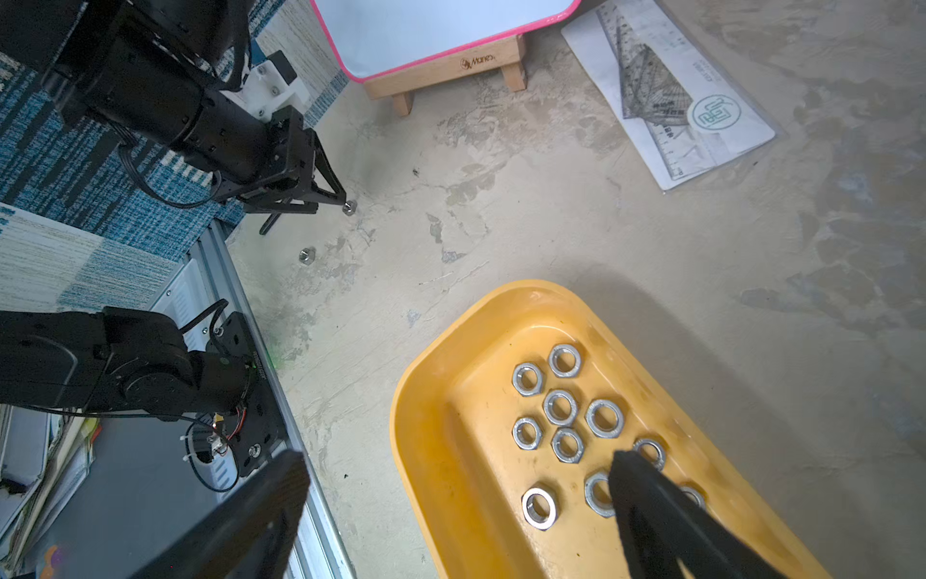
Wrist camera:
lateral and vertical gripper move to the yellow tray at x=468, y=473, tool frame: right: 0.7 cm and down: 15.5 cm
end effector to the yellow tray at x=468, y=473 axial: 11.0 cm
